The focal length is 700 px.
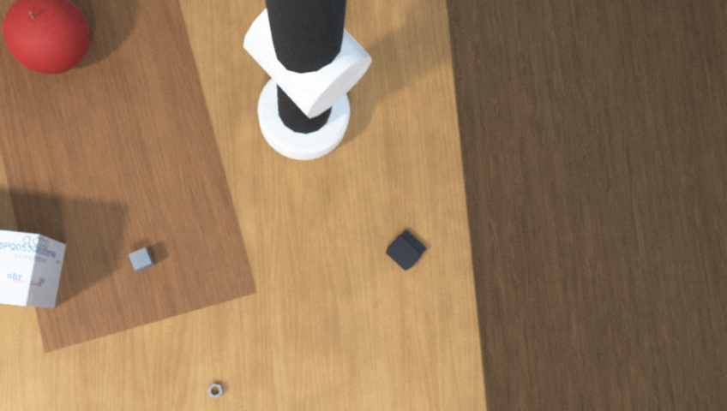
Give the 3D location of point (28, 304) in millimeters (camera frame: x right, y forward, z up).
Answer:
(-307, 640, -91)

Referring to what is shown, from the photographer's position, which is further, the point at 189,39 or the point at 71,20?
the point at 189,39

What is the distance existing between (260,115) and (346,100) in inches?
3.69

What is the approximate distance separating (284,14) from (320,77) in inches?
4.16

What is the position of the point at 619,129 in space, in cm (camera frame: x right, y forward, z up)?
(63.9, 174.1, 19.0)

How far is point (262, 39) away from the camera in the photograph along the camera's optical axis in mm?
568

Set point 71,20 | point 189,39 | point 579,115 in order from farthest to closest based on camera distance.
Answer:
point 579,115
point 189,39
point 71,20

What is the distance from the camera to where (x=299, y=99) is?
57.8 cm

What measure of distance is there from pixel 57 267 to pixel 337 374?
0.305 metres

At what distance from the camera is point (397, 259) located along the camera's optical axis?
0.750 m

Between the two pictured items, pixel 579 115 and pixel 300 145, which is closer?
pixel 300 145

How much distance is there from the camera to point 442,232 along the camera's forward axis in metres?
0.769

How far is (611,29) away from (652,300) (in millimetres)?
692

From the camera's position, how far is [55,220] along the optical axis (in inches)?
28.59

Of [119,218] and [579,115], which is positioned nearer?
[119,218]

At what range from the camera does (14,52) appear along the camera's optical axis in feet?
2.290

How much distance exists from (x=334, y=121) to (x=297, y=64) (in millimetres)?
201

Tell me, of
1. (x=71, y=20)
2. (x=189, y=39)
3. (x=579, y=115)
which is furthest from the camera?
(x=579, y=115)

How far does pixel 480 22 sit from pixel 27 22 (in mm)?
1270

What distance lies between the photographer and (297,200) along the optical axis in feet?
2.487

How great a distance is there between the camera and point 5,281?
0.634 metres

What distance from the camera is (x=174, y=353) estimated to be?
71.6 centimetres

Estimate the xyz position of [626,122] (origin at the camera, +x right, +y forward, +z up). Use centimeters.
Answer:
(65.8, 174.6, 20.7)
